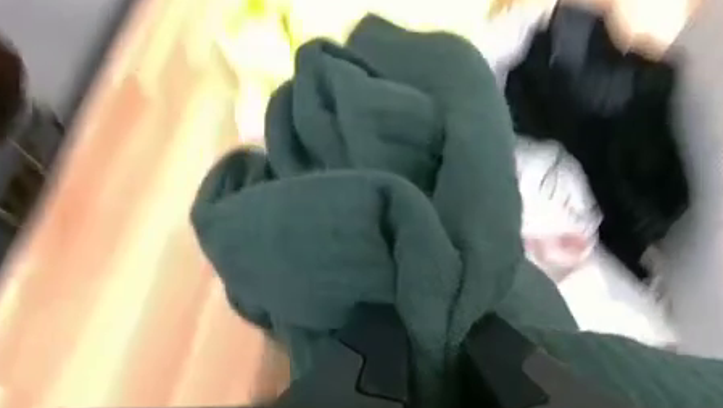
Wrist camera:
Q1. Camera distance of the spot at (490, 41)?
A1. 39.5 cm

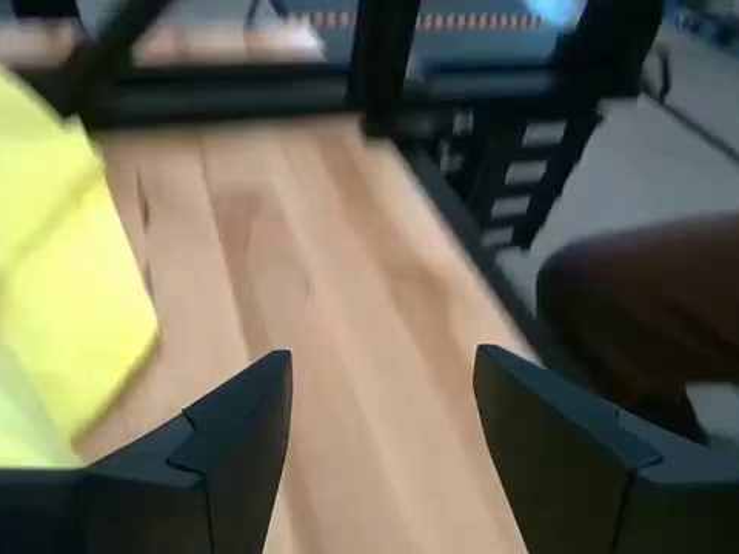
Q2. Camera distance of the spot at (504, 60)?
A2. 46.8 cm

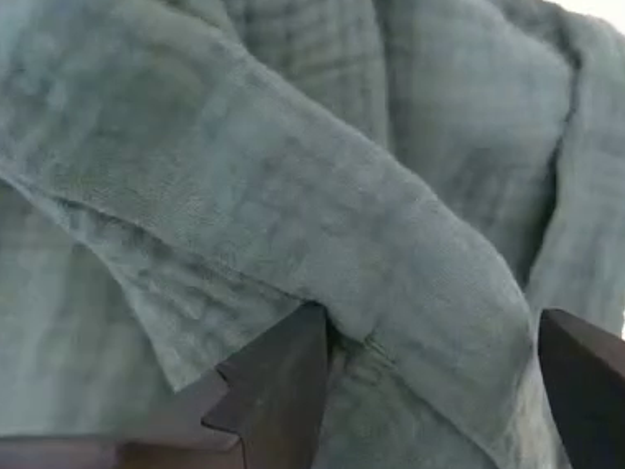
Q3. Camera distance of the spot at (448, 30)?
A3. 11.5 cm

